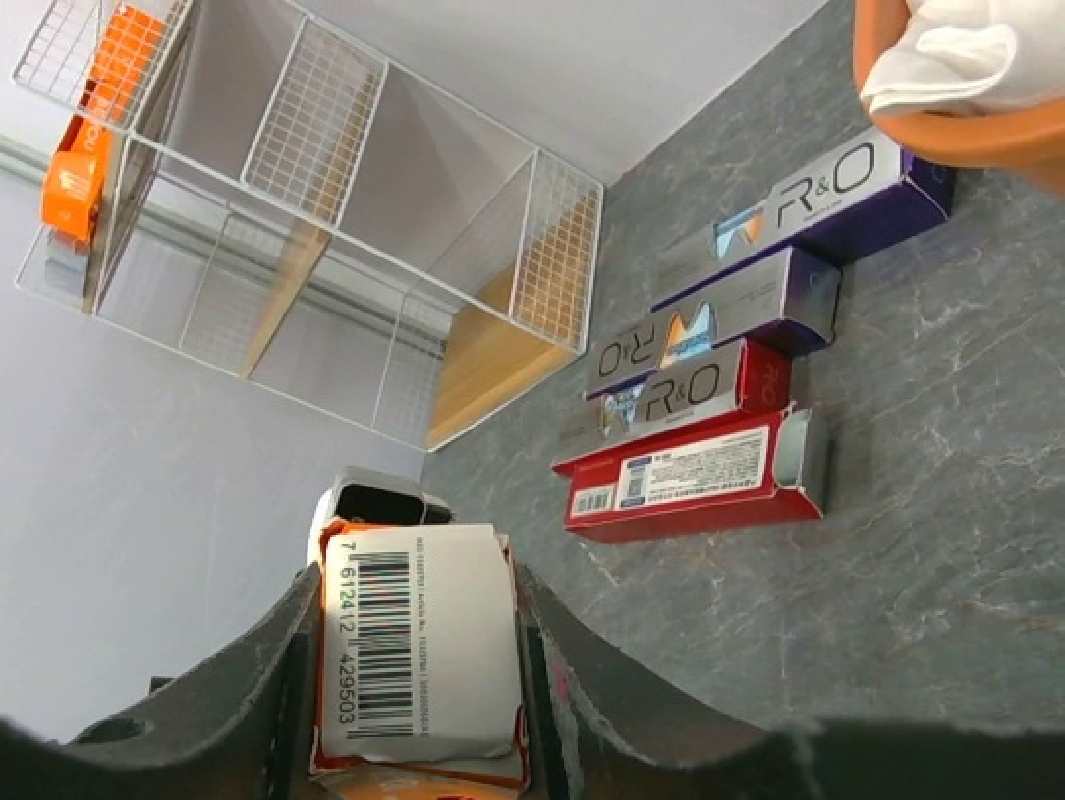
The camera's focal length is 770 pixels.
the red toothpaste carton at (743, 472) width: 6 centimeters.
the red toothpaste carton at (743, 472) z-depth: 41 centimeters.
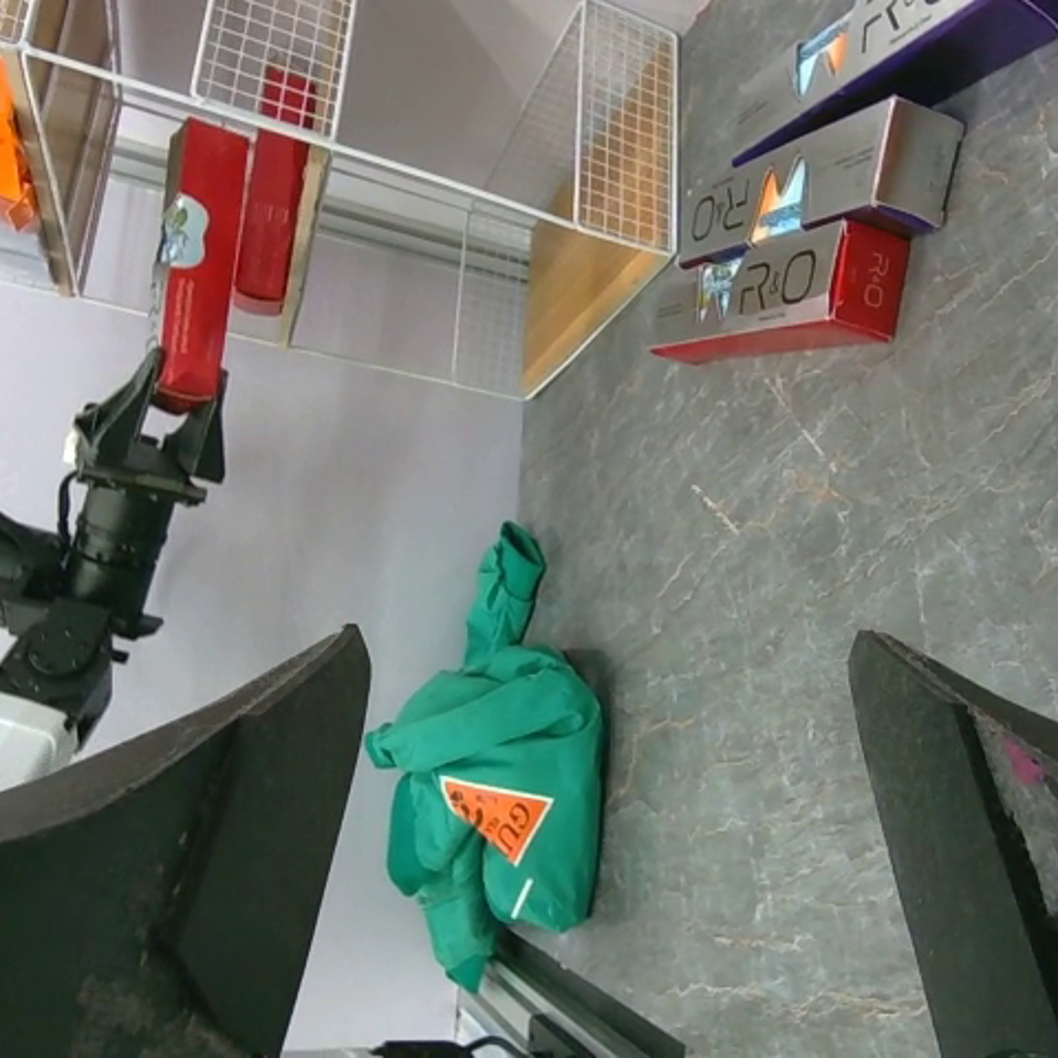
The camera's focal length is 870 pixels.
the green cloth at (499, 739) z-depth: 61 centimeters.
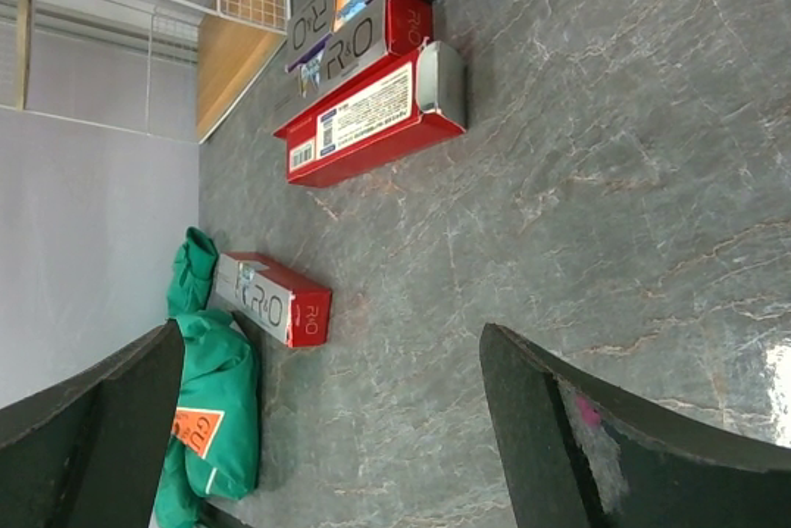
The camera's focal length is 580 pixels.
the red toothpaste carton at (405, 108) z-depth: 36 centimeters.
